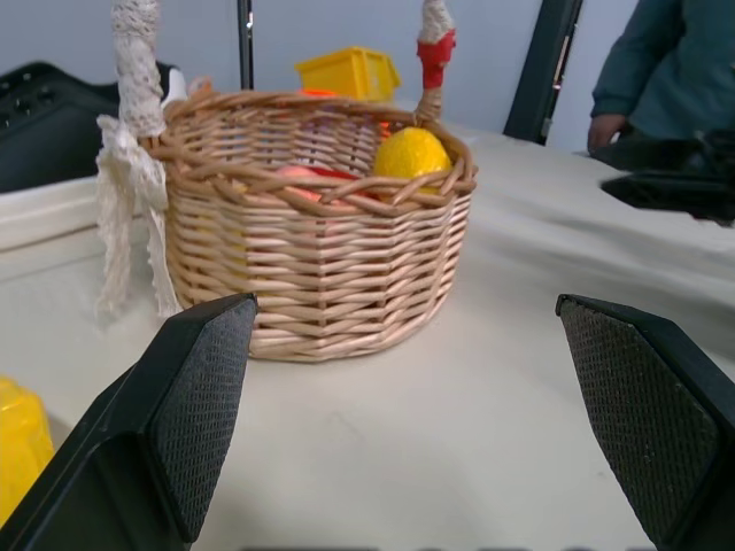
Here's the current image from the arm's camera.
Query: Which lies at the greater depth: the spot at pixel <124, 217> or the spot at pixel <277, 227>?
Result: The spot at pixel <124, 217>
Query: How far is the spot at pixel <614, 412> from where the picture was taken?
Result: ~81 mm
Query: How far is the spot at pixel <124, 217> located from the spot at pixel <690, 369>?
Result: ~246 mm
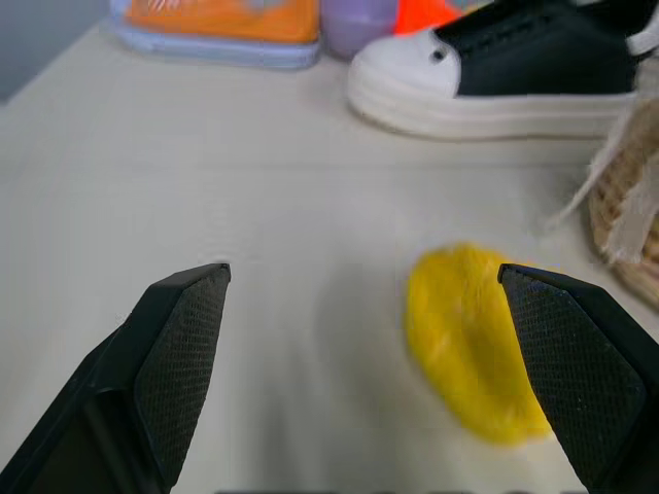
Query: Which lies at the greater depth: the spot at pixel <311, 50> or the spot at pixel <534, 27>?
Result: The spot at pixel <311, 50>
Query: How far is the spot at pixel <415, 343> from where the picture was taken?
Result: ~170 mm
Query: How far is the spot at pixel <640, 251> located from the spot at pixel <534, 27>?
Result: ~202 mm
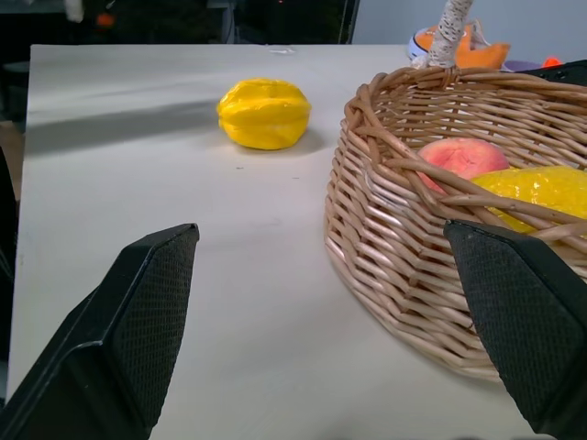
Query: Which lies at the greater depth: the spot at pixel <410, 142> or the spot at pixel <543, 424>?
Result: The spot at pixel <410, 142>
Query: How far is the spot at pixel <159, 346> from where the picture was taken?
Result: ~72 mm
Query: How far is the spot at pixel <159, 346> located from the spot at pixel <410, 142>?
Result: ~269 mm
